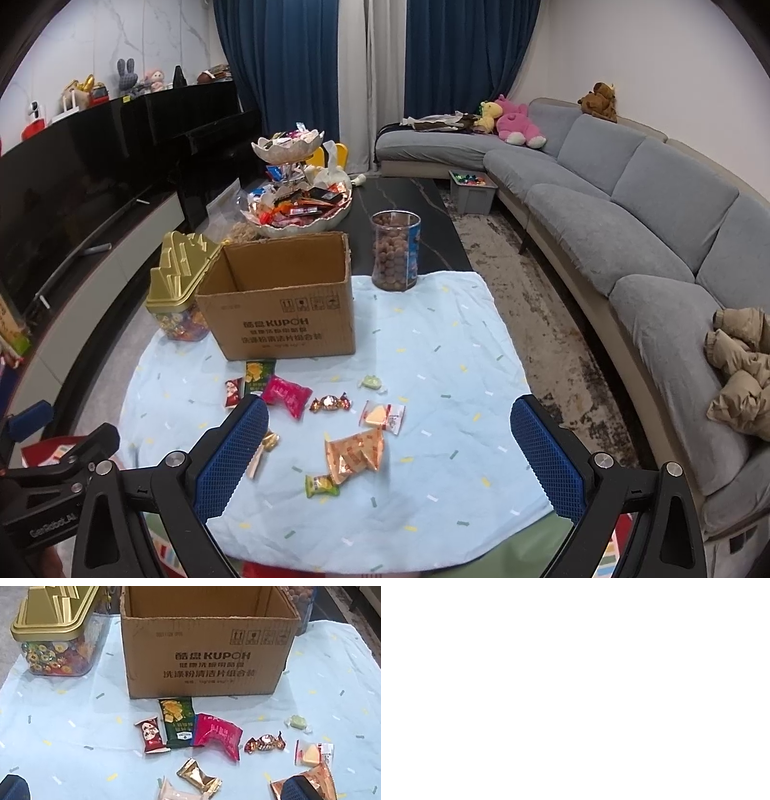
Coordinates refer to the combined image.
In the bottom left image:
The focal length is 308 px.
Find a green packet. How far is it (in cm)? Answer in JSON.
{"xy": [177, 721], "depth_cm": 43.1}
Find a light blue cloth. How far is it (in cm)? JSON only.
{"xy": [69, 761], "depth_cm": 40.4}
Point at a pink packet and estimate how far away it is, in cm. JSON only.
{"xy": [217, 736], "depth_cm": 39.5}
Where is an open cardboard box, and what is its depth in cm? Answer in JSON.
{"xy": [207, 636], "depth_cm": 38.1}
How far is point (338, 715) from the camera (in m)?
0.443
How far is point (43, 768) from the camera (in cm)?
39.5
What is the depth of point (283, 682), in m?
0.494
